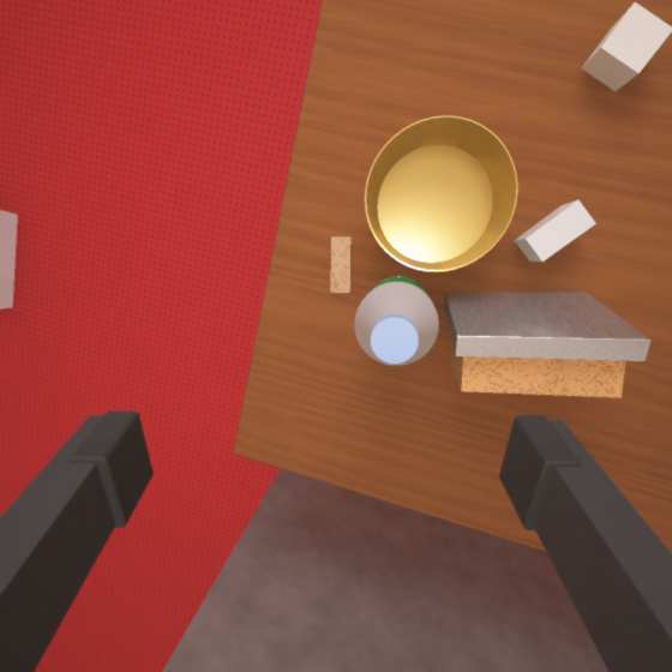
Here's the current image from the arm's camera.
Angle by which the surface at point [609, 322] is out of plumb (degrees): 13 degrees
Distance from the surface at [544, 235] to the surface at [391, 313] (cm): 19.9 centimeters
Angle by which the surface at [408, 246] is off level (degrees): 1 degree
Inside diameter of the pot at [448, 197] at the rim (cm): 13.0 centimeters
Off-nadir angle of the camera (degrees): 14 degrees
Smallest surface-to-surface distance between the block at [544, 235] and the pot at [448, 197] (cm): 2.5 centimeters
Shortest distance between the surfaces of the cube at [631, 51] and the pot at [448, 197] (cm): 11.2 centimeters
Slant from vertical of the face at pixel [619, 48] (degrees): 90 degrees
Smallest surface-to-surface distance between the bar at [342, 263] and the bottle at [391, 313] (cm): 2.2 centimeters
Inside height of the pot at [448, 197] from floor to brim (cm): 6.1 centimeters
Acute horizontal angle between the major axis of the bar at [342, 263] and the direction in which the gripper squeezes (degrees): 89 degrees
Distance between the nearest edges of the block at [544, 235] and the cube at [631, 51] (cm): 10.8 centimeters
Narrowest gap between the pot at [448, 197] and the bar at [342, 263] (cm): 3.2 centimeters
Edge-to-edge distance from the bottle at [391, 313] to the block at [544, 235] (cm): 10.3 centimeters
